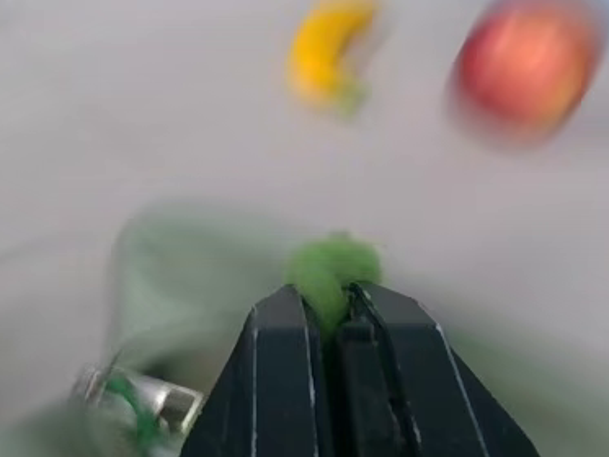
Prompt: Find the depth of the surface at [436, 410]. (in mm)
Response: 65mm.

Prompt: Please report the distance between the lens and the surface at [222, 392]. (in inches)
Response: 2.7in.

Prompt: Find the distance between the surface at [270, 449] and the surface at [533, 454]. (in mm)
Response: 26mm.

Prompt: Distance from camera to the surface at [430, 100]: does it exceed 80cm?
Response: No.

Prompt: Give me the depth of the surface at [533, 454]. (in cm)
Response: 6.3cm.

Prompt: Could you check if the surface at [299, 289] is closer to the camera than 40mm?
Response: No.

